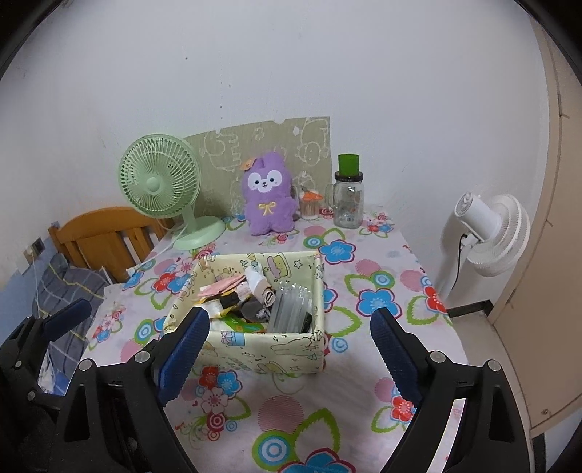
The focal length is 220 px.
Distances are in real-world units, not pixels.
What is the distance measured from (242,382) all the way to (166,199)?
415mm

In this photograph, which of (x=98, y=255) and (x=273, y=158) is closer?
(x=273, y=158)

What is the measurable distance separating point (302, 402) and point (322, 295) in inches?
5.64

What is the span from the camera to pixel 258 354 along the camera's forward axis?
0.780ft

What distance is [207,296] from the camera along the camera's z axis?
0.928 feet

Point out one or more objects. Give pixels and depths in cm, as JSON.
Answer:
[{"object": "flowered tablecloth", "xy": [364, 291], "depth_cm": 38.6}]

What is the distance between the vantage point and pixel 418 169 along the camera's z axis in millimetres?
593

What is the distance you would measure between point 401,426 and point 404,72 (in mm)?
788

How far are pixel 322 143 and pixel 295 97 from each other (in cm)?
15.2

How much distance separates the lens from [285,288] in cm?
28.9

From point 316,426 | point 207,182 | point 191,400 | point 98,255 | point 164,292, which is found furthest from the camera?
point 98,255

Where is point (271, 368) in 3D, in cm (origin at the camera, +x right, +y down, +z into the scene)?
(-2.2, 15.4, 25.9)

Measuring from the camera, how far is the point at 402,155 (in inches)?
22.71

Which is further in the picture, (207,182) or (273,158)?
(207,182)

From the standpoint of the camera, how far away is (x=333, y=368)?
0.272 m

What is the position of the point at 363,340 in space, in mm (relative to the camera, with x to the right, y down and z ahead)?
(112, 136, 303)

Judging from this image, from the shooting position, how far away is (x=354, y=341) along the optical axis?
0.304 m

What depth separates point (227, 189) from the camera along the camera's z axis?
2.194 ft
